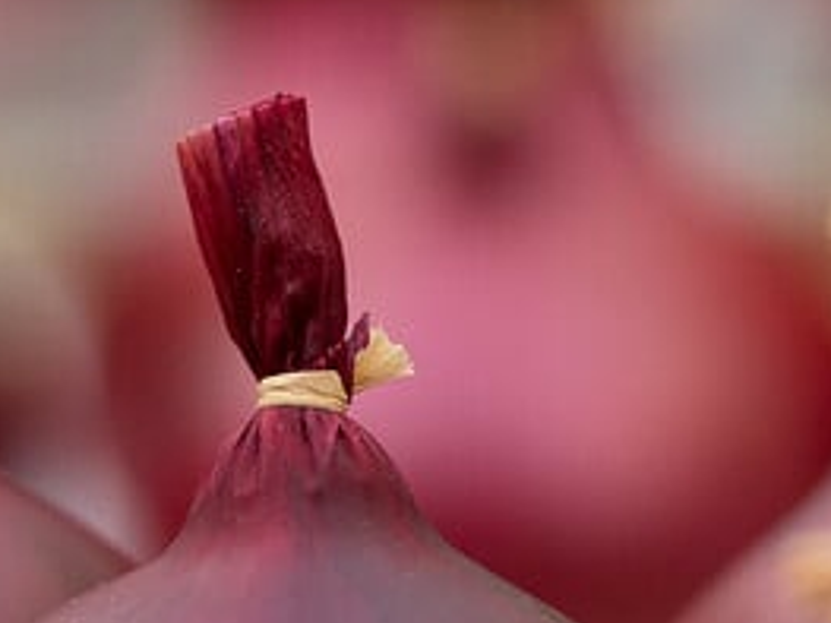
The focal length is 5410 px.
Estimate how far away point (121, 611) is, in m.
0.434
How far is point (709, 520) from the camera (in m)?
0.630
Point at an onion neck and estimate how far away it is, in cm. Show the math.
Pixel: (301, 482)
Edge pixels: (203, 485), (402, 479)
Size in pixels = √((402 - 203)² + (485 - 479)²) = 199 px
Actual size ≈ 1.6 cm
Depth = focal length · actual size / size in pixels = 5410 · 1.6 / 199 = 43.5 cm
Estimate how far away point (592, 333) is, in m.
0.649
